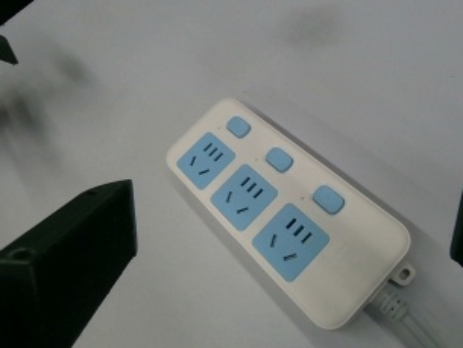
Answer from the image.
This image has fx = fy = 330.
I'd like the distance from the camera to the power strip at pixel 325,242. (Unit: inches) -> The power strip at pixel 325,242 sits about 7.2 inches away.
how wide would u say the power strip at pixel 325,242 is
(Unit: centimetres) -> Approximately 6.9 centimetres.
